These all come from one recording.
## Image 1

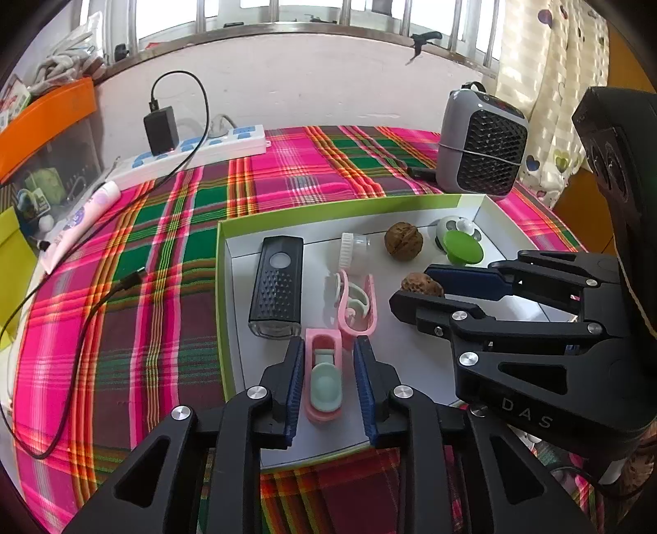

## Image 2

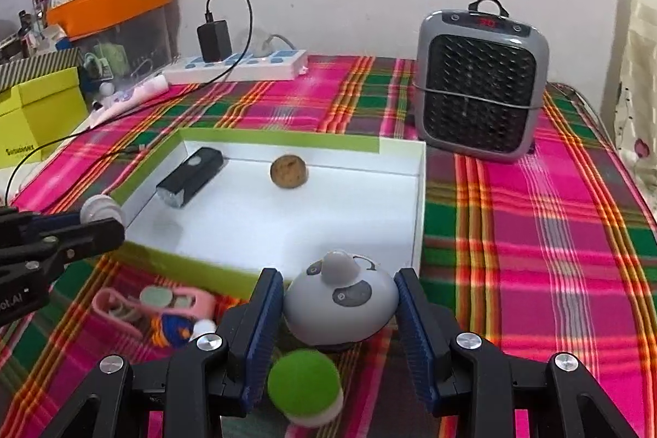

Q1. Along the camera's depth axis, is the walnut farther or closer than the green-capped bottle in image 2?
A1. Farther

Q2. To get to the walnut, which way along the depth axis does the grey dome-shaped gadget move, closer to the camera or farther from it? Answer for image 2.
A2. Farther

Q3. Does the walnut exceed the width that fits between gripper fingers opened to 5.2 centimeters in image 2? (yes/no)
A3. No

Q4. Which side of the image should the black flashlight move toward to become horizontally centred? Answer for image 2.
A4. Right

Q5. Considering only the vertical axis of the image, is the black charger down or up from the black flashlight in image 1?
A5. Up

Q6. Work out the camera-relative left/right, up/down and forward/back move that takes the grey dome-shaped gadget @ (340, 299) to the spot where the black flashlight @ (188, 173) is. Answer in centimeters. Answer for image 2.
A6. Left: 13.0 centimeters / up: 5.1 centimeters / forward: 17.0 centimeters

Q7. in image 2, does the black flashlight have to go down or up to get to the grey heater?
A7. Up

